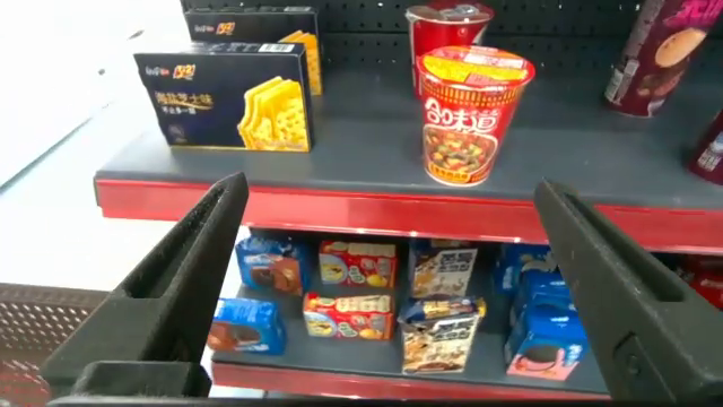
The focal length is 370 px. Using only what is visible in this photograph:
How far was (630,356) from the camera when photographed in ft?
0.27

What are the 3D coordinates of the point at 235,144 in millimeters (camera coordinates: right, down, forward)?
(-130, -68, 383)

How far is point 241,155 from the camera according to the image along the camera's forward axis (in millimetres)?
378

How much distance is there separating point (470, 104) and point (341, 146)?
0.498ft

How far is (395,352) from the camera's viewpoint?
0.62 m

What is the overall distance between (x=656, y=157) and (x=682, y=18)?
14.4 cm

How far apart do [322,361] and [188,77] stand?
1.528 feet

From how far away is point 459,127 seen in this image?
0.972 feet

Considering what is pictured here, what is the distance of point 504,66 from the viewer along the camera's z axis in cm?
30.0

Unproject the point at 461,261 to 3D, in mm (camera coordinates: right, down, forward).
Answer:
(166, 86, 616)

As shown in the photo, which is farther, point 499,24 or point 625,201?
point 499,24

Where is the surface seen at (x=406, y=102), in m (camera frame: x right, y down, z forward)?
(0.057, -0.135, 0.467)

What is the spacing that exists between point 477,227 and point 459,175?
53 mm

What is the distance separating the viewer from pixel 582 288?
102 mm

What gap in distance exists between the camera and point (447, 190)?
1.096ft

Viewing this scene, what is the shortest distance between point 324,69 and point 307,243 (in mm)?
321

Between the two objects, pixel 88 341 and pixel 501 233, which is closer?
pixel 88 341

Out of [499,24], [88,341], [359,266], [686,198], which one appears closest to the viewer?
[88,341]

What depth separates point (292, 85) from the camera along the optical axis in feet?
1.14

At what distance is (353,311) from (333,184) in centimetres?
31.1

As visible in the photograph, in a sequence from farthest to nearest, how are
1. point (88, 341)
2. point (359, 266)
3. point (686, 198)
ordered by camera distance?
point (359, 266) > point (686, 198) > point (88, 341)

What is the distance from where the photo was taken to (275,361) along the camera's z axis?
1.991 feet

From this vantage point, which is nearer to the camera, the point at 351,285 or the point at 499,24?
the point at 499,24
